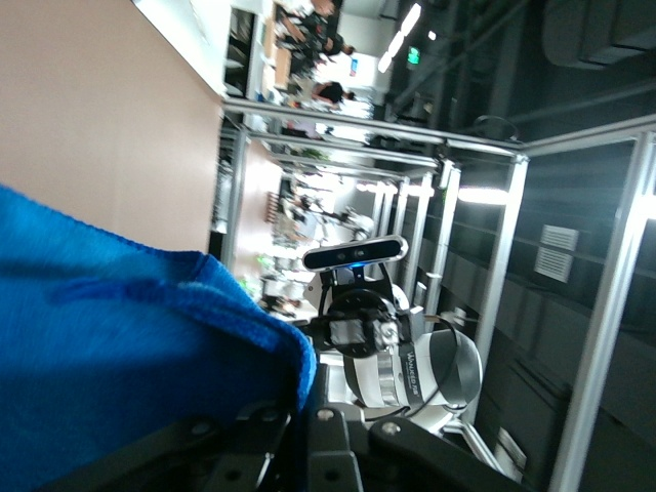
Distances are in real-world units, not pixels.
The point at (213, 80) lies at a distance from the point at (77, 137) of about 810 mm.
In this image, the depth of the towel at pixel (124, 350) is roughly 180 mm.
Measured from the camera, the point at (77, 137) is 618 mm away.
